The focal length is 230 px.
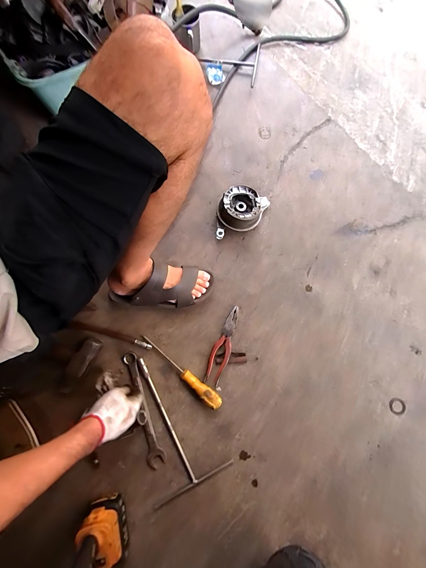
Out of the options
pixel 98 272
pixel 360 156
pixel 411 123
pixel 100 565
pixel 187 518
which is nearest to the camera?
pixel 98 272

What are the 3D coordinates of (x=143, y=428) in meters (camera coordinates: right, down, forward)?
(-0.164, 0.343, 0.556)

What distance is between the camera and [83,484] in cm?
52.5

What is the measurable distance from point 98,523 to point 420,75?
1686mm

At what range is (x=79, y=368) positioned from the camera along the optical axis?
53.7cm

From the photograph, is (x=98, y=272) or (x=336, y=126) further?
(x=336, y=126)

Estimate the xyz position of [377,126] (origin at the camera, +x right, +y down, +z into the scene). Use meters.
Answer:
(0.545, -0.522, 0.779)

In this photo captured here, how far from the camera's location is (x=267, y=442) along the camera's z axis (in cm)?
56.0

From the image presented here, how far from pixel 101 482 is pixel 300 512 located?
0.455 meters

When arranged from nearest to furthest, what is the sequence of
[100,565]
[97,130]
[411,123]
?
[97,130], [100,565], [411,123]

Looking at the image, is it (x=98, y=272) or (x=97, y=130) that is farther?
(x=98, y=272)

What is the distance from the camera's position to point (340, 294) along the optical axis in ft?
2.067

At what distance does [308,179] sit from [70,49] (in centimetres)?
70.9

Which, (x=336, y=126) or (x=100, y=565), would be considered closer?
(x=100, y=565)

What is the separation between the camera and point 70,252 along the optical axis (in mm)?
306

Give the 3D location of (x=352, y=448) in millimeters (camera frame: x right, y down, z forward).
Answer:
(333, 394, 561)

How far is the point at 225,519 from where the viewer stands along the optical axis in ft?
1.726

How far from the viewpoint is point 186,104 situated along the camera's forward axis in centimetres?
25.4

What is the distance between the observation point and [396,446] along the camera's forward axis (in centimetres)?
56.2

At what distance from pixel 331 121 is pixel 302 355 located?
73.5 cm

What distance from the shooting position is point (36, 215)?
0.273 metres

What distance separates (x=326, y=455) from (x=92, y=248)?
0.673 metres

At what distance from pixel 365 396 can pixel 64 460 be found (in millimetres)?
649
